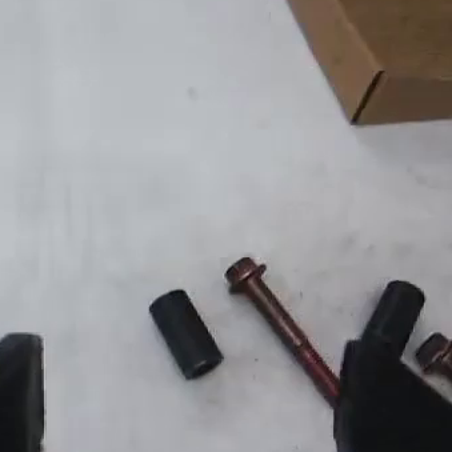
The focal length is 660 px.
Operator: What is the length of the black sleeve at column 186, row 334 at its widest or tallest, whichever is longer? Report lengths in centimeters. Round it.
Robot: 4cm
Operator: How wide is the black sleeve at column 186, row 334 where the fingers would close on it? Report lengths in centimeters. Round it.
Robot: 2cm
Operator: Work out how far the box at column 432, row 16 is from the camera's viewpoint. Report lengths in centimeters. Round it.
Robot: 46cm
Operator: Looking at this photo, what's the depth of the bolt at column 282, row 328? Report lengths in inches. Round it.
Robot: 11in
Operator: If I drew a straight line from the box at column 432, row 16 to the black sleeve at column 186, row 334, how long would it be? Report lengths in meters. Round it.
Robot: 0.31m
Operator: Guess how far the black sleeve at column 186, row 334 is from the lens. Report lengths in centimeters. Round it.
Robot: 27cm
